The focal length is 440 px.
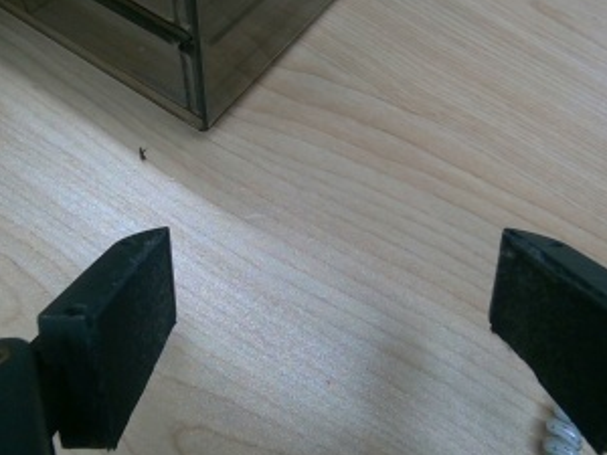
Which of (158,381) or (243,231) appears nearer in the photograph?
(158,381)

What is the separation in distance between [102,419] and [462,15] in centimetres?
19.9

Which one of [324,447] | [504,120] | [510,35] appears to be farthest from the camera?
[510,35]

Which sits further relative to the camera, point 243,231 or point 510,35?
point 510,35

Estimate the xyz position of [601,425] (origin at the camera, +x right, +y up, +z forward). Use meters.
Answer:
(0.046, -0.031, 0.069)

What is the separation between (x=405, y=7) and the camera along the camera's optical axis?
187 mm

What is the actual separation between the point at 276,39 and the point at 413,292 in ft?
0.323

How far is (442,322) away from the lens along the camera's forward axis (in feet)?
0.431

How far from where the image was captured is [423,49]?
0.178m

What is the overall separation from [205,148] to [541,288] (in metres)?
0.107

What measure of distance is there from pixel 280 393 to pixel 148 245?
0.192 feet

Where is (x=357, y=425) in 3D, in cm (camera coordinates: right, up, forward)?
(1.4, -5.2, 11.7)

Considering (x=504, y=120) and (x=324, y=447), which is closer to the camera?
(x=324, y=447)

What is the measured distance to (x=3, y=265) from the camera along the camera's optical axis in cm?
12.2

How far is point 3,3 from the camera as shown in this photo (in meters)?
0.155

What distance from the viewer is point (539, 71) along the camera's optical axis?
0.593 feet

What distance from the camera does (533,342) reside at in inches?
3.28

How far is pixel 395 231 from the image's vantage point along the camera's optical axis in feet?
0.467

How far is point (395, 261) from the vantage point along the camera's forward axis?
0.138 m

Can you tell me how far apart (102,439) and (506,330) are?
7.7 centimetres

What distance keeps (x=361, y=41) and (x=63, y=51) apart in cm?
11.2

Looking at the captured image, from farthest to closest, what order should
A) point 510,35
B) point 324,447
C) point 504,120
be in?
point 510,35 → point 504,120 → point 324,447

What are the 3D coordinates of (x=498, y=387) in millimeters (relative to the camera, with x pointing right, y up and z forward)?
(55, -45, 126)
